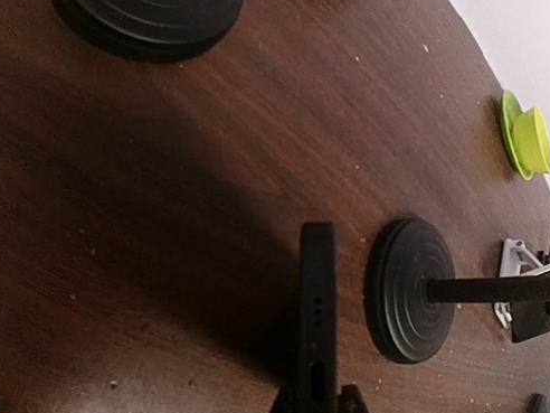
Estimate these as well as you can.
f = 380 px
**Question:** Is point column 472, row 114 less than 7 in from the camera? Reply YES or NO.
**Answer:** NO

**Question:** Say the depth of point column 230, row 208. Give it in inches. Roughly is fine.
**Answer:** It's roughly 7 in from the lens.

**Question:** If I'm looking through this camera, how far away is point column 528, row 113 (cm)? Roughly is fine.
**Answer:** It's about 47 cm away.

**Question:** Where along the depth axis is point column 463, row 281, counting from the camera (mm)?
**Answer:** 234 mm, roughly.

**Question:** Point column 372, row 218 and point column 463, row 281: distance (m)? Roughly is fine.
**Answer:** I'd say 0.08 m.

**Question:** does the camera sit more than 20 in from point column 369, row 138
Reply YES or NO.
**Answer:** NO

